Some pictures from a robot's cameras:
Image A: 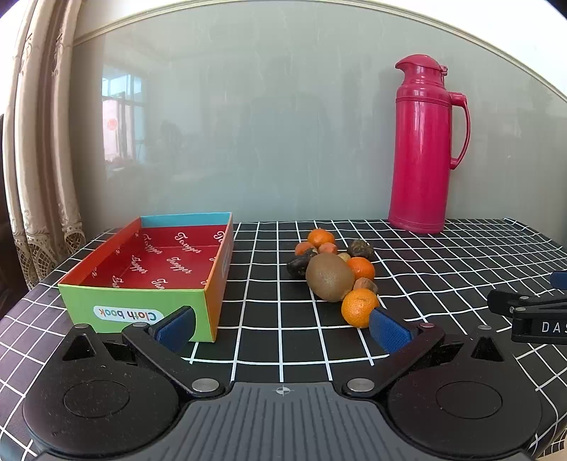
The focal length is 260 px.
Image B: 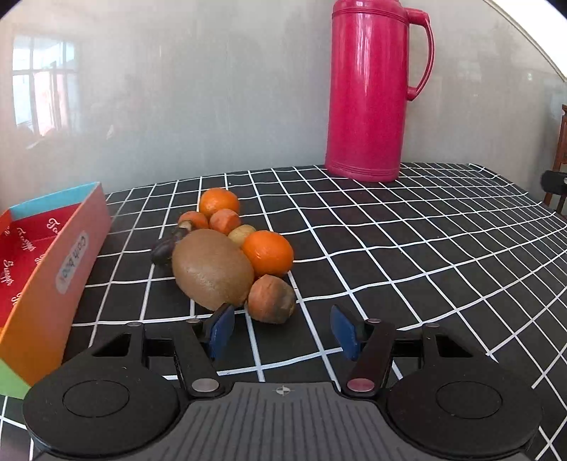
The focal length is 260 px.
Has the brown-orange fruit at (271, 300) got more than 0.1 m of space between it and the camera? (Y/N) Y
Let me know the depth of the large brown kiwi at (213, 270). Roughly 0.157 m.
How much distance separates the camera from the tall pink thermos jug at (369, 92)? It's 0.336 m away.
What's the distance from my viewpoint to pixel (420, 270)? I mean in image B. That's 0.218 m.
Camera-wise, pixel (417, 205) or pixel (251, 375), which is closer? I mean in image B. Pixel (251, 375).
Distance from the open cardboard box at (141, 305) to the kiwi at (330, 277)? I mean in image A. Estimated: 0.191 m.
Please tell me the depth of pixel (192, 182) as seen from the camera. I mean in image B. About 0.393 m.
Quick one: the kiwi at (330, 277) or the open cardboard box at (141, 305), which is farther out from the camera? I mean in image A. The kiwi is more distant.
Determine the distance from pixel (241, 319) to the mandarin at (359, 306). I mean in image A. Straight line: 0.120 m.
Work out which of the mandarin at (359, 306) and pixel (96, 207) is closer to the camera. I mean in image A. The mandarin at (359, 306) is nearer.
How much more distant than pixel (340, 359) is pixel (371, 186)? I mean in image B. Just about 0.237 m.
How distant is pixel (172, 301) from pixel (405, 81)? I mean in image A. Close to 0.576 m.
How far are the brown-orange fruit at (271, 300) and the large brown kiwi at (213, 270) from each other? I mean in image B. 0.040 m
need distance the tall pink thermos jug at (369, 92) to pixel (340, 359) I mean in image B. About 0.365 m.
